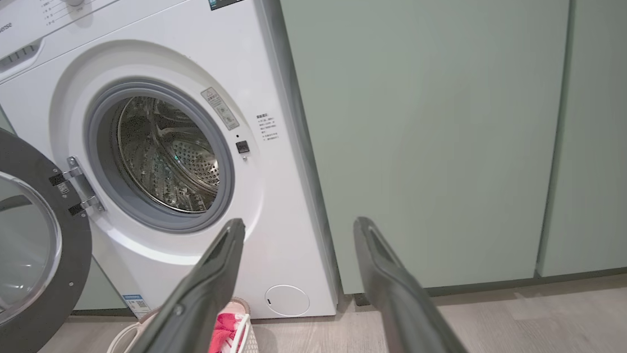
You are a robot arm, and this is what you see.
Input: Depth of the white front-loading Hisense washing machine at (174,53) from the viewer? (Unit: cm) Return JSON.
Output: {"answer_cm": 49.6}
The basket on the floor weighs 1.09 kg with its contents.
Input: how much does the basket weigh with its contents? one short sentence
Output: The basket weighs 1.09 kg with its contents.
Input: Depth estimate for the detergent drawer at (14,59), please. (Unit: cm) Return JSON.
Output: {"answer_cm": 53.8}
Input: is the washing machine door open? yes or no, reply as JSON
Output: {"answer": "yes"}
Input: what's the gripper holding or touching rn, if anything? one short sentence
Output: The gripper isn't holding anything; its jaws are open and empty.
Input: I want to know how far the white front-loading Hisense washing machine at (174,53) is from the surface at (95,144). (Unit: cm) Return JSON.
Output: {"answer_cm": 29.6}
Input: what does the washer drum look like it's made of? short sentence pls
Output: The drum looks like it's made of shiny perforated metal, probably stainless steel.
